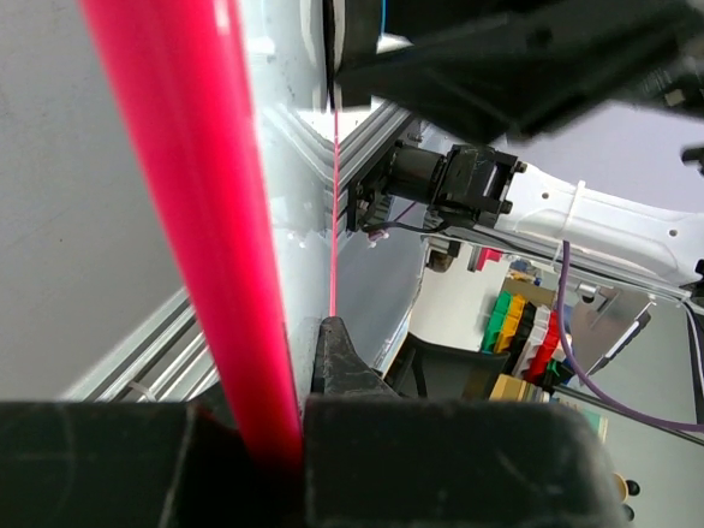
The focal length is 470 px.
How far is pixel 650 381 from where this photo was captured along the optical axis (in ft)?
9.32

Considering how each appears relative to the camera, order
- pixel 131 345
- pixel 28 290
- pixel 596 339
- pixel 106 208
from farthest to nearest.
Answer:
1. pixel 596 339
2. pixel 131 345
3. pixel 106 208
4. pixel 28 290

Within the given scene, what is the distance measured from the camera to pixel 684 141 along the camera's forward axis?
67.9cm

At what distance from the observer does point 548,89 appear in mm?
189

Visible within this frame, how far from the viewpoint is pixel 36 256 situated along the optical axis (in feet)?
0.63

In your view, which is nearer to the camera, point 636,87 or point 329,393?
point 329,393

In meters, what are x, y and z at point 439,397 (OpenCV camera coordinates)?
(0.357, 0.550, 1.949)

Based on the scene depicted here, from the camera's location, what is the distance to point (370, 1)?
174mm

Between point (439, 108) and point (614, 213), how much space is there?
341mm

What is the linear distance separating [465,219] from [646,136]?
371 mm

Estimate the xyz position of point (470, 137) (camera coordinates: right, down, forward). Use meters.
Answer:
(0.055, -0.059, 0.224)

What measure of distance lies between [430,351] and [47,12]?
1.71m

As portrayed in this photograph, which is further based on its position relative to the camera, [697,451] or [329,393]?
[697,451]

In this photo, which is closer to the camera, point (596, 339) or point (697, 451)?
point (596, 339)

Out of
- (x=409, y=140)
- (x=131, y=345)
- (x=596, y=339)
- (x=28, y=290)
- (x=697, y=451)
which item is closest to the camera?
(x=28, y=290)

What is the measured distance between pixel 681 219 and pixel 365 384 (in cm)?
48.4

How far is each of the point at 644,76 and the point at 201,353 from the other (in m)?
0.30

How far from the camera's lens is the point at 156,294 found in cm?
27.2

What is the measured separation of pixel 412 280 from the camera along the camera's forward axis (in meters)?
1.03

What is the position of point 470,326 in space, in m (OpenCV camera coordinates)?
(0.715, 0.381, 2.891)

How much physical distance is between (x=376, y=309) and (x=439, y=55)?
25.54 inches

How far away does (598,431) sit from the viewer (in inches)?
102.97

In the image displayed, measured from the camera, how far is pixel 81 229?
0.683ft
